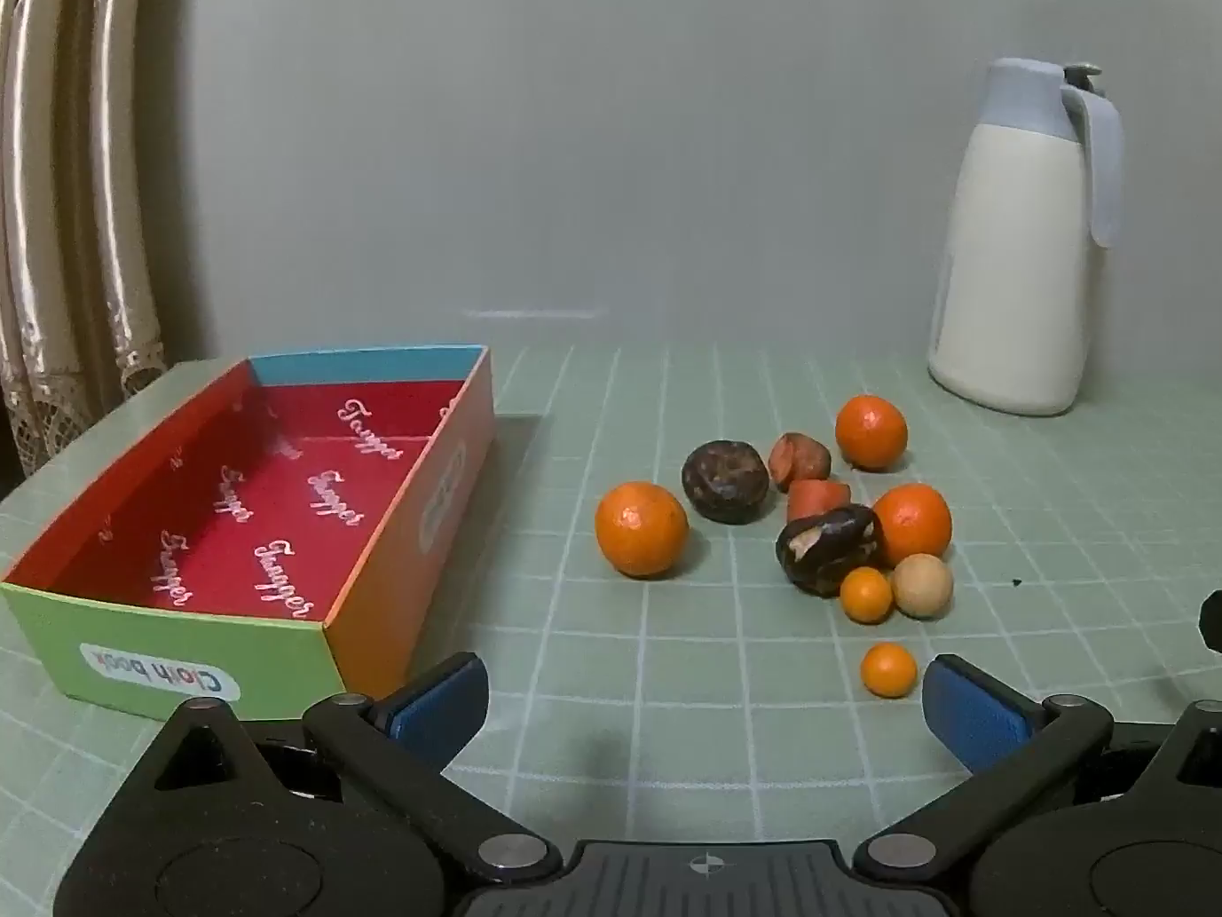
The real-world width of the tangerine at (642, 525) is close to 4 cm.
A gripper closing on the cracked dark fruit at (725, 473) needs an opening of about 4 cm.
